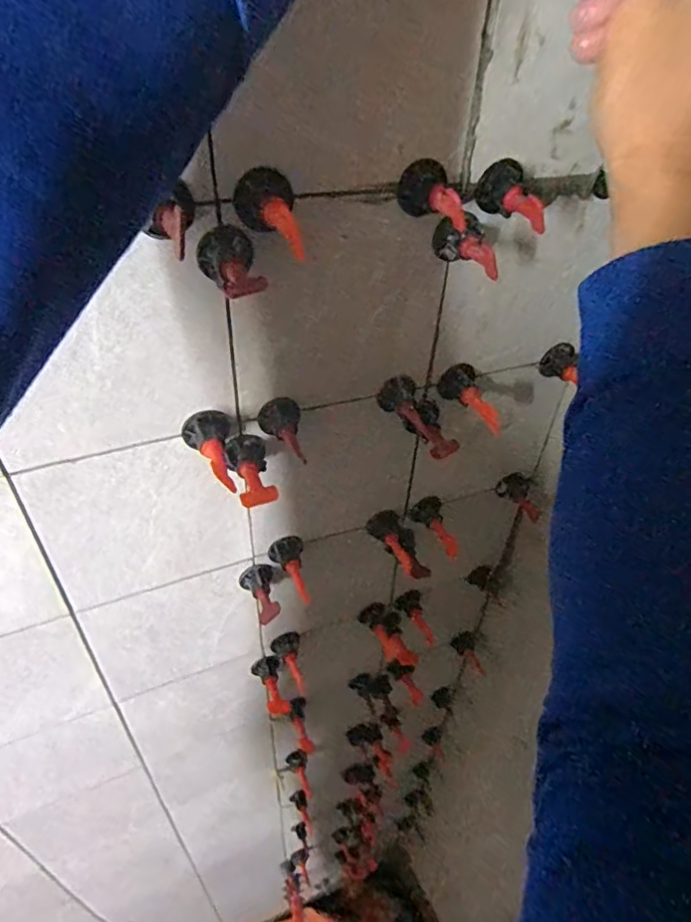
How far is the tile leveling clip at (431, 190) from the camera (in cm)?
32.3
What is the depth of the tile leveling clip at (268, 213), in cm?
29.4
